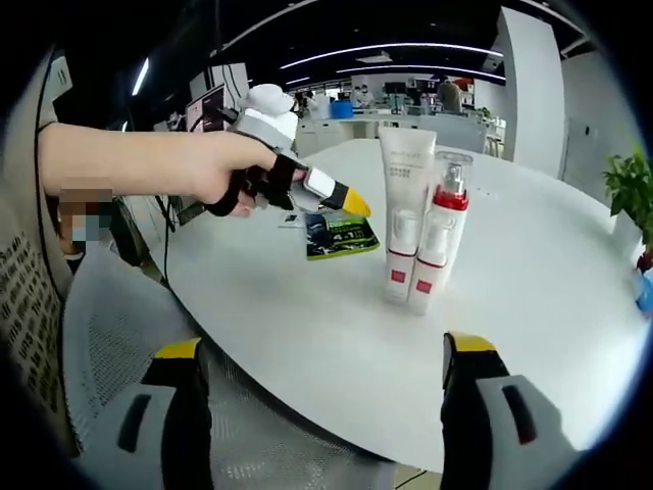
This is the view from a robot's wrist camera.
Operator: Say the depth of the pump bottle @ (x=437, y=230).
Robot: 0.5 feet.
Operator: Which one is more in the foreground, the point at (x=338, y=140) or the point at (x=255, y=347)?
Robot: The point at (x=255, y=347).
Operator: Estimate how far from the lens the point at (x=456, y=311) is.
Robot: 0.7 feet.
